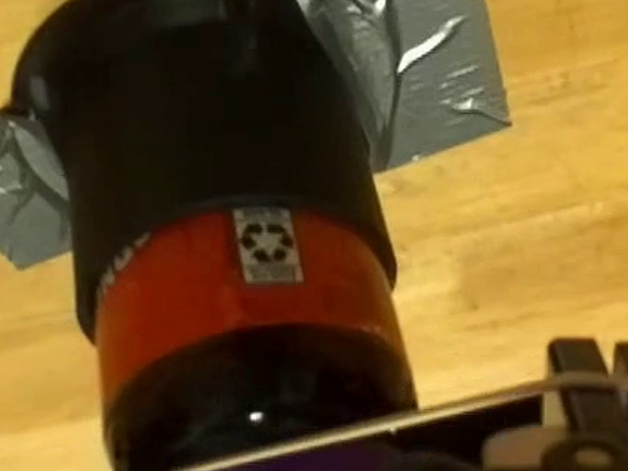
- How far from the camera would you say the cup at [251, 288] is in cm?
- 23.5 centimeters
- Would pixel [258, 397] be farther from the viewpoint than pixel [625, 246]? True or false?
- false
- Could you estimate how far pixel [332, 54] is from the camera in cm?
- 30.5 centimeters
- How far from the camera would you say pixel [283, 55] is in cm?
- 28.0 centimeters
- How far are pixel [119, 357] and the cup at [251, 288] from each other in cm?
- 3.3 centimeters
